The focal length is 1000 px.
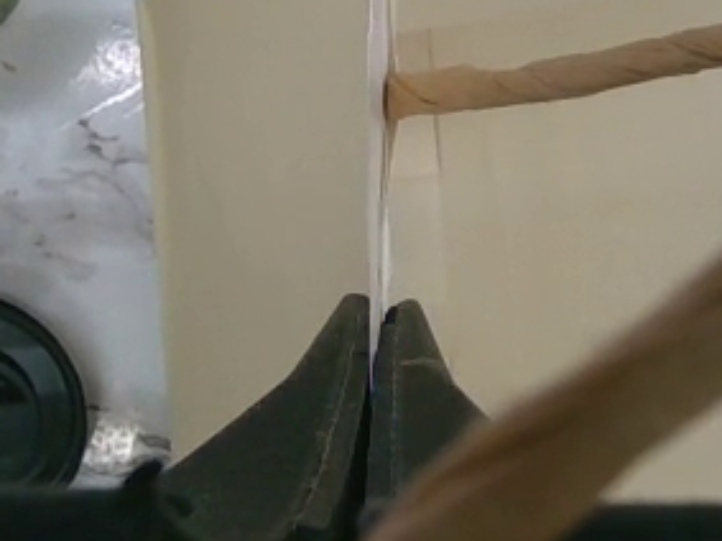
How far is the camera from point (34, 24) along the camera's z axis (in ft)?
1.204

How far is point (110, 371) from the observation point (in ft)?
1.264

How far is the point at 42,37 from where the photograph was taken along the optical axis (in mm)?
368

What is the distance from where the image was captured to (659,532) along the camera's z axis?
1.30 inches

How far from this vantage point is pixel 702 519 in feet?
0.109

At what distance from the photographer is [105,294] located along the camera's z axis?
382 millimetres

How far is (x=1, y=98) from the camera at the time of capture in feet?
1.209

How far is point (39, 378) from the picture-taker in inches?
14.57
